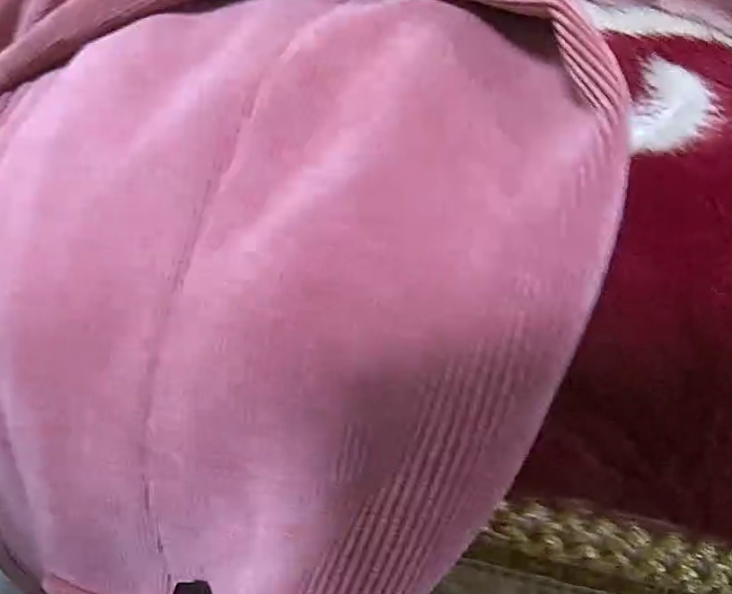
Out of the pink corduroy garment @ (242,288) and pixel (215,105), which one is the farther away? -> Pixel (215,105) lies farther out.
In this photo, does pixel (674,334) lie less than 6cm from the point the shot was taken from? -> No.
Which is closer to the camera if you compare pixel (201,182) and pixel (669,223)? -> Going with pixel (669,223).
i need the depth for pixel (483,149) -> Approximately 9.9cm.
Give me the range from the camera to pixel (495,177). -> 9.5cm or so.
distance camera pixel (381,187) -> 9.9cm from the camera.
